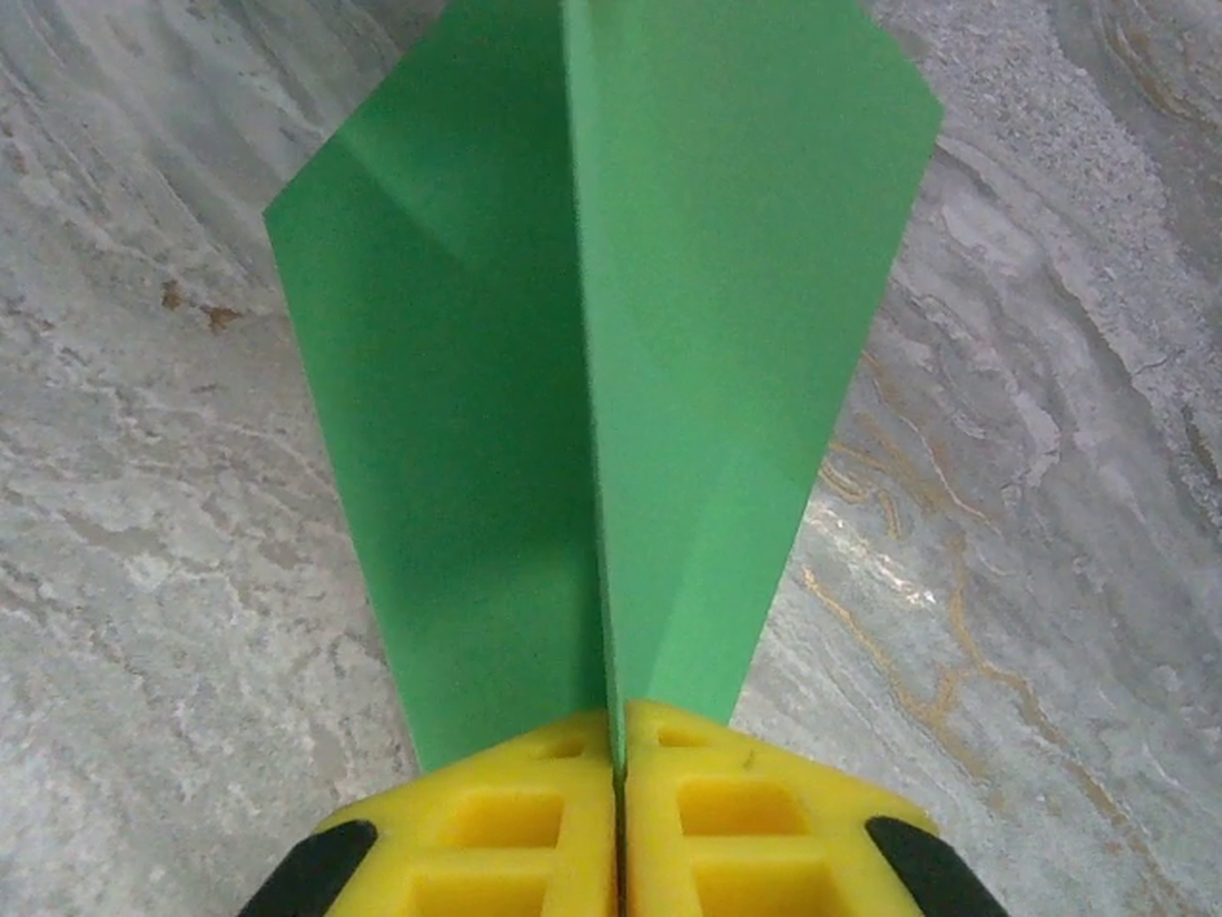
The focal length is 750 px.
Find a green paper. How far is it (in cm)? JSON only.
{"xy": [749, 153], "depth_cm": 14.2}
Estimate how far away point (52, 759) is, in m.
0.090
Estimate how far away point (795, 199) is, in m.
0.143
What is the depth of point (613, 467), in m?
0.111
